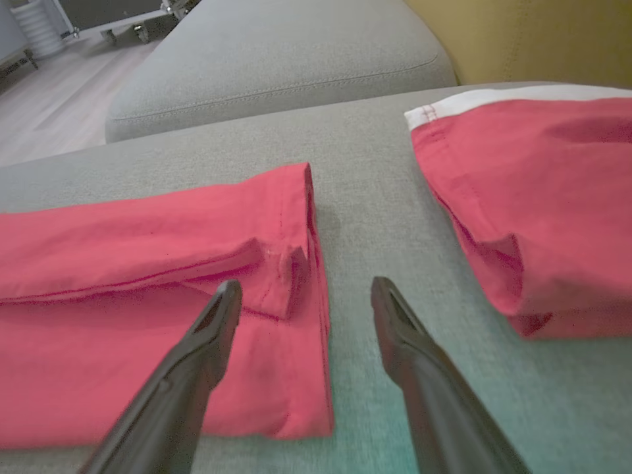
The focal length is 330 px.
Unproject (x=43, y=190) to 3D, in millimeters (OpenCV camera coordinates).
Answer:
(-229, -40, 262)

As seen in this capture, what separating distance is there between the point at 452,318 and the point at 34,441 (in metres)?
0.178

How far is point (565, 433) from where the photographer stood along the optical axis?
0.107m

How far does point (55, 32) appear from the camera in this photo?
2.501 meters

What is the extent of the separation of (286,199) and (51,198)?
0.213 meters

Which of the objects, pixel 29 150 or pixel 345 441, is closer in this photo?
pixel 345 441

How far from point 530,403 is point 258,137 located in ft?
0.830

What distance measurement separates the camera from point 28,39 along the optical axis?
91.20 inches

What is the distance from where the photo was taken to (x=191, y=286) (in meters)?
0.145

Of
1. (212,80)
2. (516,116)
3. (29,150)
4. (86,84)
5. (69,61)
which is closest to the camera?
(516,116)

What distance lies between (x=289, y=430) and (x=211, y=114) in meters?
0.457

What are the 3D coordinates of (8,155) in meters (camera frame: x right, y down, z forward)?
(-1.301, -0.352, 1.307)

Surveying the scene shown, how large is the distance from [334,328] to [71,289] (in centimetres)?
12.5

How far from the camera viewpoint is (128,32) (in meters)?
2.497

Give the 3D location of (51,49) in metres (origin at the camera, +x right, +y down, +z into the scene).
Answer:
(-2.072, -1.473, 2.478)

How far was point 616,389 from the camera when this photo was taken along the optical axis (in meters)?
0.114

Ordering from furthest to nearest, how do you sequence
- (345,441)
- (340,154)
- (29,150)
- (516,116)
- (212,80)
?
1. (29,150)
2. (212,80)
3. (340,154)
4. (516,116)
5. (345,441)

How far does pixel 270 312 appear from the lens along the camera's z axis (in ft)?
0.422

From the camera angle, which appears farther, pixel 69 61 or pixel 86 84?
pixel 69 61

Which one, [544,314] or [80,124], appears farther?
[80,124]

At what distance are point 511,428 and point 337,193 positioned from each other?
0.475 feet

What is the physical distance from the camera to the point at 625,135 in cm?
15.2

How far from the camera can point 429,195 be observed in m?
0.195
